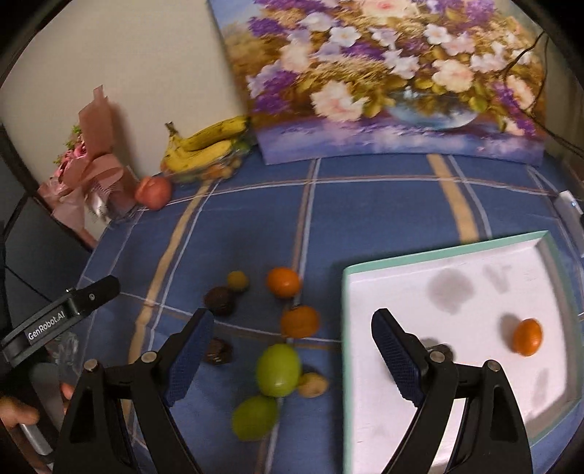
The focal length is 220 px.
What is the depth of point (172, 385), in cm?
6.0
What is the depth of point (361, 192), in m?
0.29
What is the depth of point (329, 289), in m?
0.23
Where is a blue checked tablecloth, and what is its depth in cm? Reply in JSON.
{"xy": [365, 219], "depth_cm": 26.5}
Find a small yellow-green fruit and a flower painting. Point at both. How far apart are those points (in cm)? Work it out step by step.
Small yellow-green fruit: at (238, 281), depth ≈ 25.1 cm
Flower painting: at (383, 80), depth ≈ 24.2 cm
Gap in the image plane ≈ 35.1 cm
Depth gap = 25.1 - 24.2 = 0.9 cm
Straight-line distance = sqrt(gap in the image plane^2 + depth gap^2) = sqrt(35.1^2 + 0.9^2) = 35.1 cm
